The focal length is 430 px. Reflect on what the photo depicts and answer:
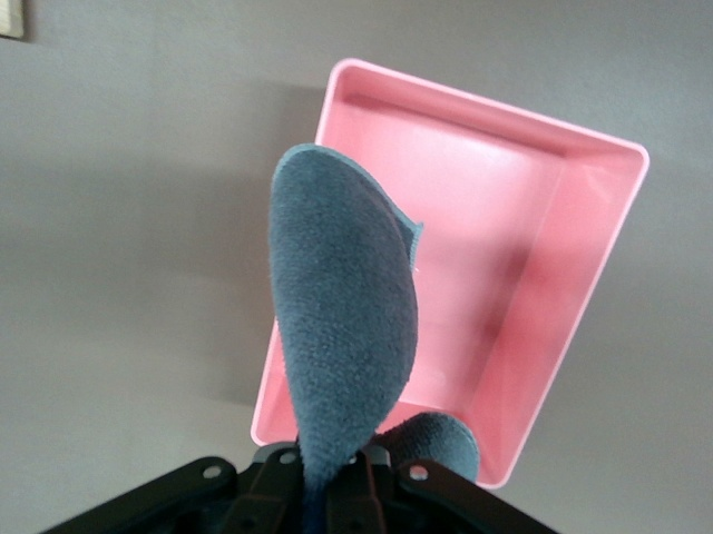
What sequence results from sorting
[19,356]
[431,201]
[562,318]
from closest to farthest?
[562,318] → [431,201] → [19,356]

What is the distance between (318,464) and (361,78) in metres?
0.284

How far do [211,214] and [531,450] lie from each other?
450 millimetres

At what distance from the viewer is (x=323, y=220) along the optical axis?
149 mm

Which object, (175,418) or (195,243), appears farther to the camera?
(175,418)

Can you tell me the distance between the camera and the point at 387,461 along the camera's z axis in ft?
0.407

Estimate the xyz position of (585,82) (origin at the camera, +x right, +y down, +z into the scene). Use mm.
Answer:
(206, -170, 390)

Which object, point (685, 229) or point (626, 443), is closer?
point (685, 229)

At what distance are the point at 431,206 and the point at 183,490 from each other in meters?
0.351

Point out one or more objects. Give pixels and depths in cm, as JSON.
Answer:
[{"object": "bin", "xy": [607, 213], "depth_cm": 34.2}, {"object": "cloth", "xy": [347, 323], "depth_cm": 13.1}]

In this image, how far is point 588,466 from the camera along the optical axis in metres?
0.521

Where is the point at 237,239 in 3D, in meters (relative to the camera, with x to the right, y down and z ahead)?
(-0.119, -0.028, 0.422)

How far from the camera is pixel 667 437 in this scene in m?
0.514

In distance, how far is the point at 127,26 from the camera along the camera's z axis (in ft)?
1.186

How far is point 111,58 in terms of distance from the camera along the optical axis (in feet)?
1.208

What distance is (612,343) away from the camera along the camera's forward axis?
0.471 m

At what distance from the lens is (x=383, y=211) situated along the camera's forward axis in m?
0.165

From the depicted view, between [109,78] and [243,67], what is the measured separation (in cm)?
11.7
